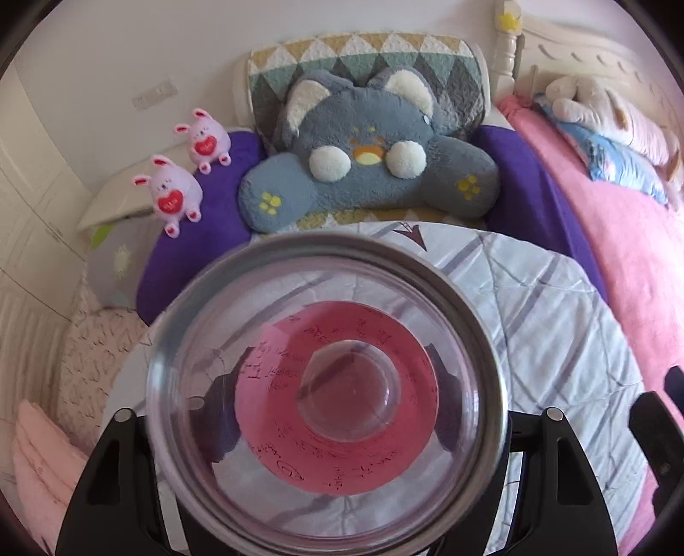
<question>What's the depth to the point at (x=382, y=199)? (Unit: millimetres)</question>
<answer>612 millimetres</answer>
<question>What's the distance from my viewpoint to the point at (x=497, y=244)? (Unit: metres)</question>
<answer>0.192 metres</answer>
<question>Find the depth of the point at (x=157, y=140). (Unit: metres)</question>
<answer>0.889 metres</answer>
